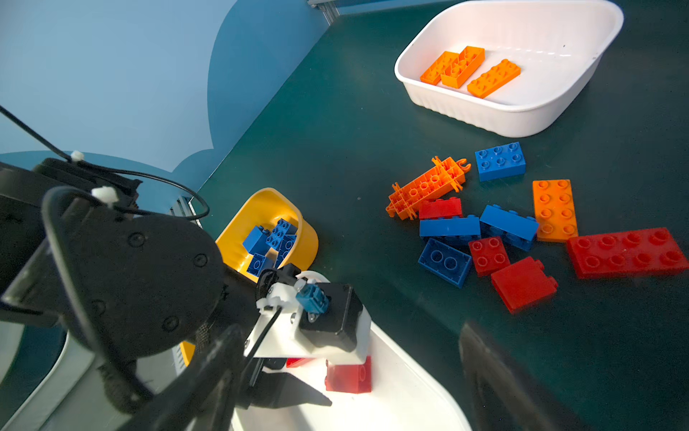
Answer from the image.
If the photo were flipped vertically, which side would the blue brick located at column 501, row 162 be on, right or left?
Right.
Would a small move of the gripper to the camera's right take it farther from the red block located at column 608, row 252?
No.
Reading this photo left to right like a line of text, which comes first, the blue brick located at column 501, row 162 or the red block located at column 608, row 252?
The blue brick.
